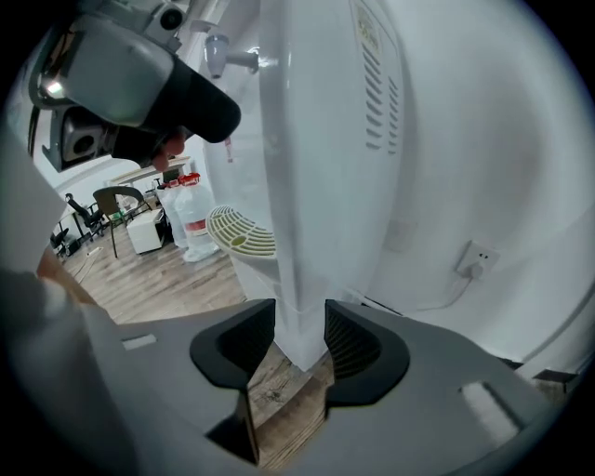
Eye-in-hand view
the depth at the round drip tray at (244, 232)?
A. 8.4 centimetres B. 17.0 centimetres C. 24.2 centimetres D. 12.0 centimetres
B
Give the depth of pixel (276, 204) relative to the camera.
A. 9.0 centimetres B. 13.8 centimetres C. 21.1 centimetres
A
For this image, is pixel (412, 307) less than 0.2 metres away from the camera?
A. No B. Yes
A
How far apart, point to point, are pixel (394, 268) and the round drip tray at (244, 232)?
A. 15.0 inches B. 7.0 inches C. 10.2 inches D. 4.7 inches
A
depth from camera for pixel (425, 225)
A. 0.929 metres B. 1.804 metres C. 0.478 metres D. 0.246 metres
D
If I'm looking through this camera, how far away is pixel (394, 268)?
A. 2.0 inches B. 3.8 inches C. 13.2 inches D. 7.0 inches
C
